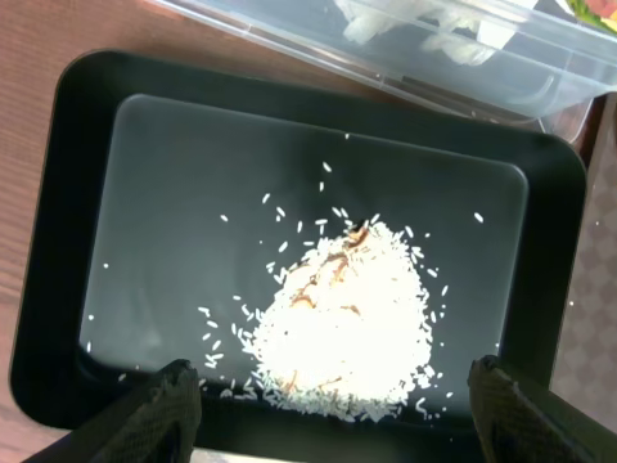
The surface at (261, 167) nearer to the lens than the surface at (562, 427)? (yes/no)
No.

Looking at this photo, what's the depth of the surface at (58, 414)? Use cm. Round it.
22 cm.

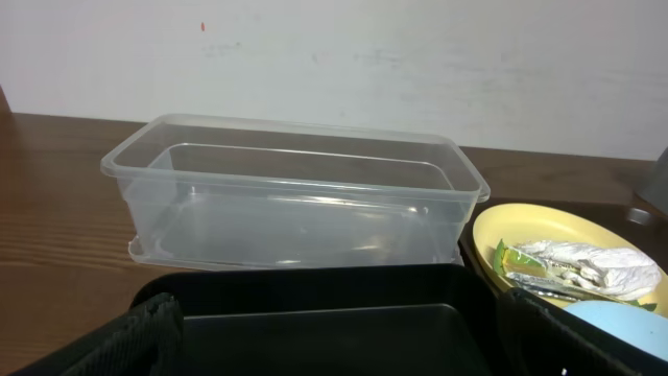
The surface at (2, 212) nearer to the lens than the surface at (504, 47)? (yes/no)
Yes.

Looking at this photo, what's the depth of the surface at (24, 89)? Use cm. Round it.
56 cm.

